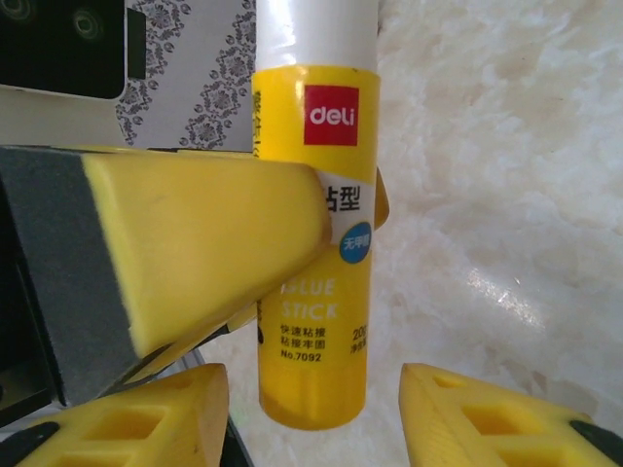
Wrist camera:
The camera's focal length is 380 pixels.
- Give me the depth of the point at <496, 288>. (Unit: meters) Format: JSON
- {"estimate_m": 0.300}
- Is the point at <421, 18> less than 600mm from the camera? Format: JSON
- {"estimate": true}
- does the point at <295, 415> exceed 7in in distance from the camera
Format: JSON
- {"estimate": false}
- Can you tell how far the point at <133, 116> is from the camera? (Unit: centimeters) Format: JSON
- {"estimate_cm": 58.1}
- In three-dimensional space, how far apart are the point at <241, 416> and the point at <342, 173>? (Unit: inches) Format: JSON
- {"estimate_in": 19.3}
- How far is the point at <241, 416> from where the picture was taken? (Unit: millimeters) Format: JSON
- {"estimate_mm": 484}
